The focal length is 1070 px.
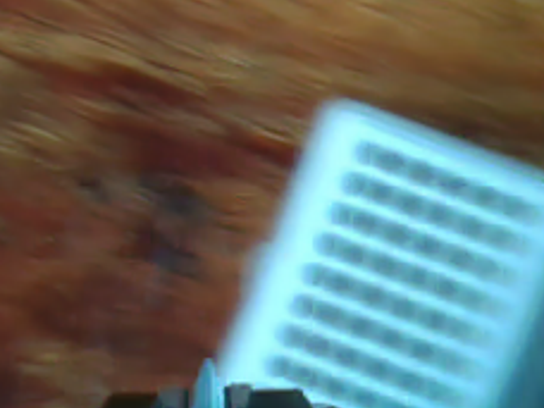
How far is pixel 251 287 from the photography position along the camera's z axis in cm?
40.4

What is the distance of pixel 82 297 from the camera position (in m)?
0.405

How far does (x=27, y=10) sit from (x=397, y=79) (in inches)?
5.46

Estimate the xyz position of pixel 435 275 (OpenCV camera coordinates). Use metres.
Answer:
(0.052, 0.022, 0.348)

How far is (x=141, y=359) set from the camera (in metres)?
0.407

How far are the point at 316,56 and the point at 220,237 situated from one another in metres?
0.076

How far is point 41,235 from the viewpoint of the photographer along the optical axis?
0.401 m

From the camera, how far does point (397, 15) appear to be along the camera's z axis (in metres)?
0.391

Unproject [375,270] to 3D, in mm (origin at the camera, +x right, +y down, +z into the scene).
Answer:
(33, 21, 347)

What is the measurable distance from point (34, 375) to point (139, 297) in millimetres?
50

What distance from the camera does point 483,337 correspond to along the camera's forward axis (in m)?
0.349

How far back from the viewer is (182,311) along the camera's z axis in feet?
1.330

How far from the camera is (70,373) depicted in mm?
408

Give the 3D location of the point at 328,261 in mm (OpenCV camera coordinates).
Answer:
(18, 18, 347)

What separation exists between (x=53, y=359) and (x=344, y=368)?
12.0cm

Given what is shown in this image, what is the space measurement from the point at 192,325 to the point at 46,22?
125 millimetres

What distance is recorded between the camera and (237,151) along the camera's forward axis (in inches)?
15.66

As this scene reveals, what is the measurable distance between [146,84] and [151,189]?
3.9 cm
